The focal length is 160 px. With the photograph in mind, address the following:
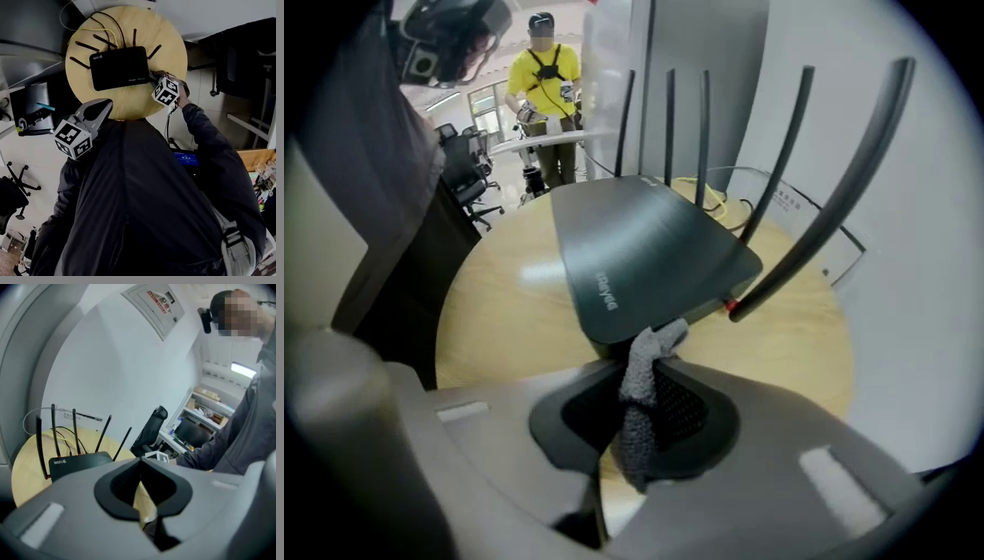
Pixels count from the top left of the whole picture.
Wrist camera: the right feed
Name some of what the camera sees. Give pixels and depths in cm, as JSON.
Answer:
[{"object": "router", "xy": [639, 246], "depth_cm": 13.7}, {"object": "grey knitted cloth", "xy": [637, 406], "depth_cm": 8.2}]

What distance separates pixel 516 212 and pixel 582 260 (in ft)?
0.788

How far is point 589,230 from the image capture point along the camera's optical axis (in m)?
0.148

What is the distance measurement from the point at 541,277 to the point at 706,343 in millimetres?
175

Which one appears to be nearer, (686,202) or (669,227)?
(669,227)

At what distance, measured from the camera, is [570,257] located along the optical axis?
0.125 metres

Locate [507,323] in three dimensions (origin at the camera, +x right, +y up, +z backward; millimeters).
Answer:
(-119, -42, -128)

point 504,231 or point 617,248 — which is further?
point 504,231

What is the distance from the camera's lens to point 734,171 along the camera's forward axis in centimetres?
38.9

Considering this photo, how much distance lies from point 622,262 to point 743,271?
4.08 inches

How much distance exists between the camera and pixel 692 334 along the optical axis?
0.134m

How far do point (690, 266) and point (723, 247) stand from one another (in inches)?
1.92

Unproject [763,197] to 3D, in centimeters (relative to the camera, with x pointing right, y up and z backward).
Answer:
(12.2, 7.7, -12.6)

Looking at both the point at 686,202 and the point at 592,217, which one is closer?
the point at 592,217

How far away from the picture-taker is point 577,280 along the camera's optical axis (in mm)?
111

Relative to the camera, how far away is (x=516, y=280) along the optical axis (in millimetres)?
160

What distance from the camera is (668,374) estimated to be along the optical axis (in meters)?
0.080

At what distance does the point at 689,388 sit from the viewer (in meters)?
0.063
